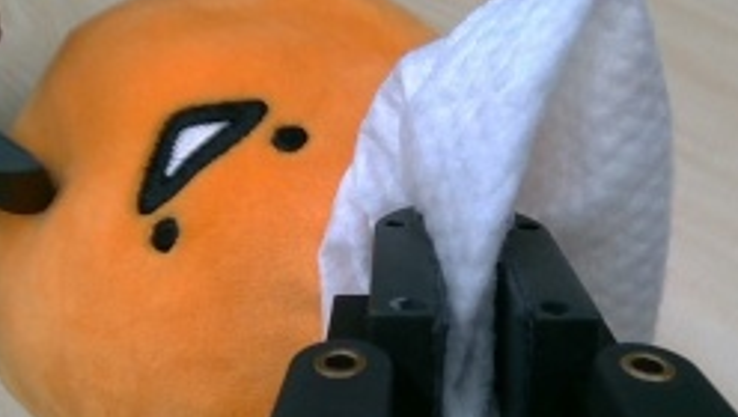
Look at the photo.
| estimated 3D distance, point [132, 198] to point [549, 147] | 7 cm |
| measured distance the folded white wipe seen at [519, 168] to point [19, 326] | 10 cm |
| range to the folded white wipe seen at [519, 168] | 8 cm |
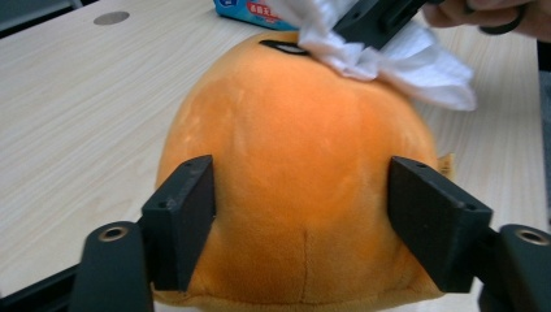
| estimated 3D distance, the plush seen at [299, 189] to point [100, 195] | 16 cm |
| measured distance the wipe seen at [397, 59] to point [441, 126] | 13 cm |
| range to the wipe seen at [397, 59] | 12 cm |
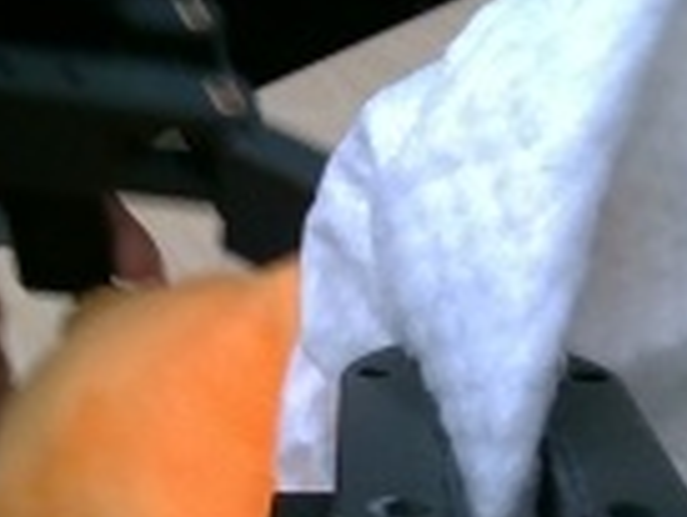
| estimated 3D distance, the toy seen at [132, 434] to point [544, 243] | 5 cm |
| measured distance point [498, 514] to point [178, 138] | 10 cm |
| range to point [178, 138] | 17 cm |
